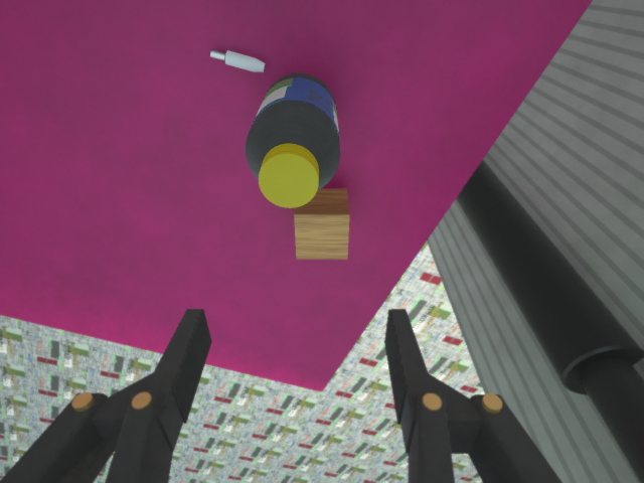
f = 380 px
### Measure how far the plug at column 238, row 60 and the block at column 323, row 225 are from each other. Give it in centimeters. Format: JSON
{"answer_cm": 12.8}

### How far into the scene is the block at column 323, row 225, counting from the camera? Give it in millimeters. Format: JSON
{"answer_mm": 293}

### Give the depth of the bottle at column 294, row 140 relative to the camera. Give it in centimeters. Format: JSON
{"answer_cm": 19.5}

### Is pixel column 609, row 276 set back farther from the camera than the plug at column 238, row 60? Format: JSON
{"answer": true}

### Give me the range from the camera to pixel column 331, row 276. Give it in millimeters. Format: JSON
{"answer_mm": 377}

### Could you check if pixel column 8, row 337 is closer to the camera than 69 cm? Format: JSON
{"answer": false}

